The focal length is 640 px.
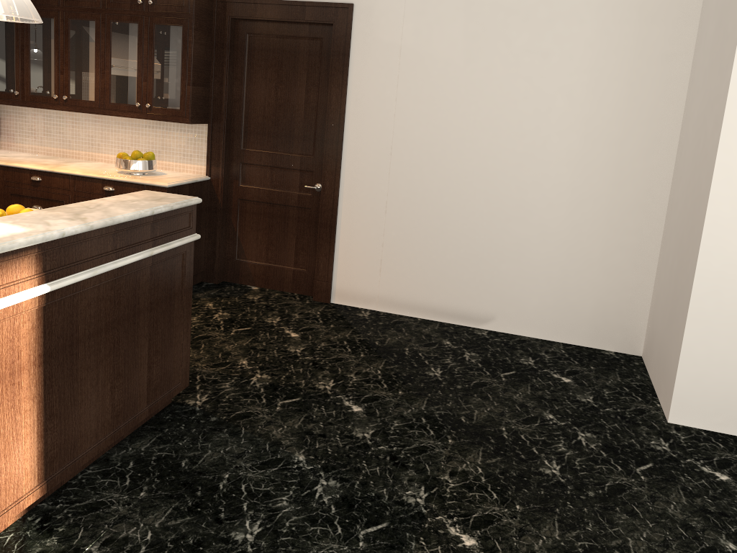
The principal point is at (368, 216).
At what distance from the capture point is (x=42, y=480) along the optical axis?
2.36 meters

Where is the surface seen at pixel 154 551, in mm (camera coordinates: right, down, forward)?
(-761, 1190, 2259)

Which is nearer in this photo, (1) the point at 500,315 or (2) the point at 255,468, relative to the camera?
(2) the point at 255,468

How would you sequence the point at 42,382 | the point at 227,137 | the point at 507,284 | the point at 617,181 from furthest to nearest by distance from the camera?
the point at 227,137, the point at 507,284, the point at 617,181, the point at 42,382

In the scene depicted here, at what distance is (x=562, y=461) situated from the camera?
10.1 ft

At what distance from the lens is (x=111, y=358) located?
2668 millimetres

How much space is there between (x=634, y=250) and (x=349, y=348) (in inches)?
83.0

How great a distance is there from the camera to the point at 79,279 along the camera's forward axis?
2369 millimetres

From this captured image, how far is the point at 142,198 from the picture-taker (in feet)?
9.82

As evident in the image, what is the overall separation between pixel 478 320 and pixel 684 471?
195 centimetres

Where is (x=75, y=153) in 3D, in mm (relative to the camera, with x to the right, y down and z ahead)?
(-2576, -558, 5594)

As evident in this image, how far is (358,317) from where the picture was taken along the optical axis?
15.9 ft

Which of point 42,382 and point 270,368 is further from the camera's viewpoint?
point 270,368

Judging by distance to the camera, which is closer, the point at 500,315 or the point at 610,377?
the point at 610,377

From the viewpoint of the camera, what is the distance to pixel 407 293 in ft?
16.3

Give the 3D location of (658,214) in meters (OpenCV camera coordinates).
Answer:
(2.00, -0.01, 4.39)

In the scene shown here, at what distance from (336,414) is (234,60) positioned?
3.06 meters

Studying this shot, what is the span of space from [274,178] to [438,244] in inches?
57.5

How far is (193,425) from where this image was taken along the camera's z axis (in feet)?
10.2

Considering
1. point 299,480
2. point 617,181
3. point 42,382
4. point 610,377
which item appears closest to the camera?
point 42,382

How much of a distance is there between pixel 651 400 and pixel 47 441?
3.28 meters

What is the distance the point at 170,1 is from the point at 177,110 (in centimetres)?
81

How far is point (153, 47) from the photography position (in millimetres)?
4909
